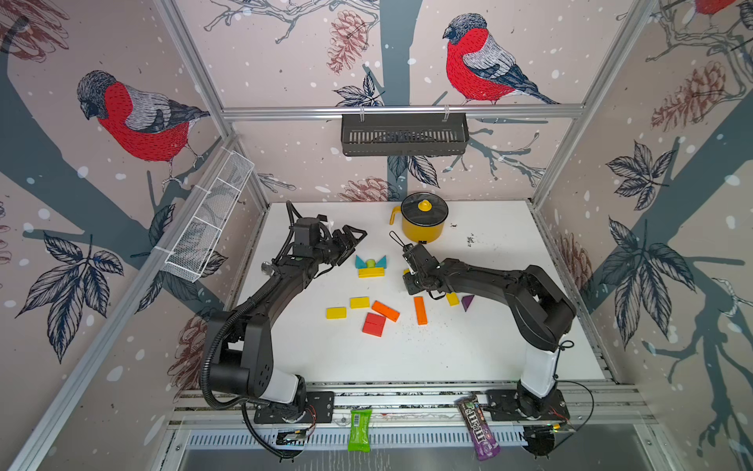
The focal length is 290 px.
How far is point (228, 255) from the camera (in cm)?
103.3
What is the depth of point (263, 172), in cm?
115.0
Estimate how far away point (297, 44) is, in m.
0.82
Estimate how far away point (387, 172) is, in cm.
117.0
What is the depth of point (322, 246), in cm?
75.0
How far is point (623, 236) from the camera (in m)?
0.78
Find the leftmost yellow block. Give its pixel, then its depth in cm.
(332, 313), 91.3 cm
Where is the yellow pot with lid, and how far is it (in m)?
(423, 215), 1.063 m
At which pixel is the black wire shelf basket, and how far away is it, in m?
(384, 134), 1.075 m
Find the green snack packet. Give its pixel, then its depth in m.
(360, 419), 0.715 m
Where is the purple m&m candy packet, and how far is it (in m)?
(486, 446), 0.682 m
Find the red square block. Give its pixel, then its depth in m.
(374, 324), 0.907 m
